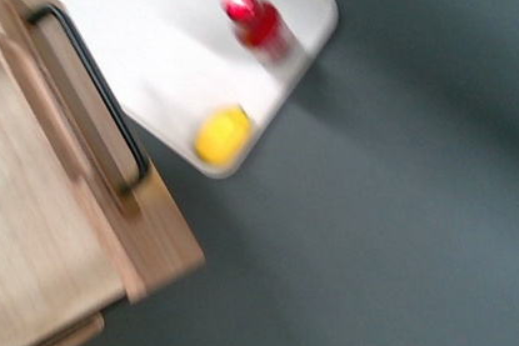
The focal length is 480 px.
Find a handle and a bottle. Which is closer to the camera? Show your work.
Handle: at (49, 9), depth ≈ 34.7 cm
Bottle: at (260, 28), depth ≈ 48.3 cm
Compare the depths: 34.7 < 48.3
Closer to the camera: handle
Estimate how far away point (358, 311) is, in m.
0.619
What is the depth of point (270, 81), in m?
0.614
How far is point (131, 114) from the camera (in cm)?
66.2
